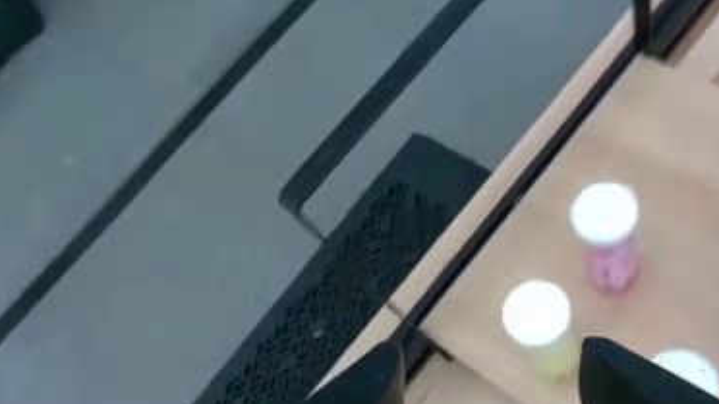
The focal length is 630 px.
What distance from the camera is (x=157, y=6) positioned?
223.6cm

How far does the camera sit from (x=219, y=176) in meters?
1.74

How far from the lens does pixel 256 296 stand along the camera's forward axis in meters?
1.50

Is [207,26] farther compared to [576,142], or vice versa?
[207,26]

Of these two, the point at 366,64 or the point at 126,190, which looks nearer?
the point at 366,64

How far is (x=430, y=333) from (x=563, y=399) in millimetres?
74

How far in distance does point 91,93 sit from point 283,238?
38.77 inches

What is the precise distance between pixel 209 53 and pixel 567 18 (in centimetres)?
107.0

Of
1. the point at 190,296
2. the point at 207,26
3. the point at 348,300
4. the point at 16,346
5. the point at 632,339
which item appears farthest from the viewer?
the point at 207,26

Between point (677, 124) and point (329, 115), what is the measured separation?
141.3cm

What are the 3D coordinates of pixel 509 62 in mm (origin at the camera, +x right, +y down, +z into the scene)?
(373, -342, 1548)

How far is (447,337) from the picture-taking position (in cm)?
30.6

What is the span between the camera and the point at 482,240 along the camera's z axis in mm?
344

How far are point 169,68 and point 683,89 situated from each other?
191.5cm

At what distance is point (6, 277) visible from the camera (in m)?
1.88

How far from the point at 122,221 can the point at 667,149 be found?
1.70m

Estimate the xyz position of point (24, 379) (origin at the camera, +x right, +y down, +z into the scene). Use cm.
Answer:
(-84.9, 45.7, 166.0)

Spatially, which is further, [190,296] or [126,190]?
[126,190]

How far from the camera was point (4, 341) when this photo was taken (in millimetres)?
1758

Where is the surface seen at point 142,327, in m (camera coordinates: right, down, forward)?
(-0.531, 0.313, 1.593)

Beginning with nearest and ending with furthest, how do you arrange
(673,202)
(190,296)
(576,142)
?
1. (673,202)
2. (576,142)
3. (190,296)

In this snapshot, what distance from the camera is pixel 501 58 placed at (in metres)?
1.56

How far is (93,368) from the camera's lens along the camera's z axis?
1.59 m
